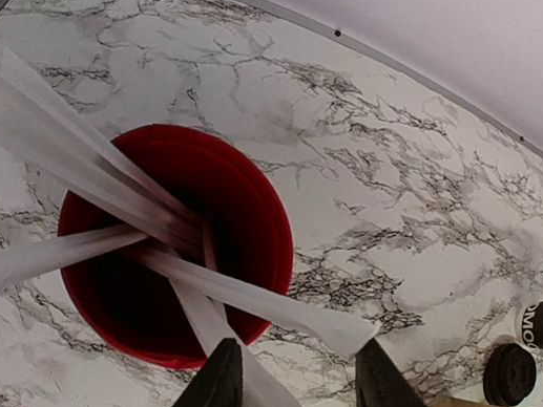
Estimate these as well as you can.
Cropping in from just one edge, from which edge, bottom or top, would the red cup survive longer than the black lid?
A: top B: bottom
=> B: bottom
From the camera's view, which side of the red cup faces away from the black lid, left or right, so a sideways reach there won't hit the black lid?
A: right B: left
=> B: left
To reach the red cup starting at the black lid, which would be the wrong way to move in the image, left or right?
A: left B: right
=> B: right
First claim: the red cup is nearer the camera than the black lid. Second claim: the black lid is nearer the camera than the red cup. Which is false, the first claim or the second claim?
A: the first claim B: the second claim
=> B: the second claim
